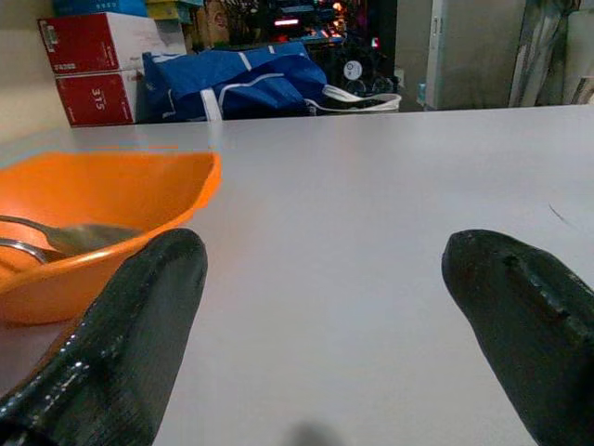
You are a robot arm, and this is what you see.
- Given the spot at pixel (419,395) and the spot at pixel (258,362), return the one closer to the camera.
- the spot at pixel (419,395)
- How far apart are the spot at pixel (258,362) and the spot at pixel (202,279) in real space, point to point, in centimeters?
- 7.5 cm
- Measure how far the spot at pixel (419,395) and the spot at pixel (187,167) are from each other. (Unit: centimeters)
- 20.7 cm
- Is the spot at pixel (310,25) at less than 200 cm from the camera? Return a boolean.
- true
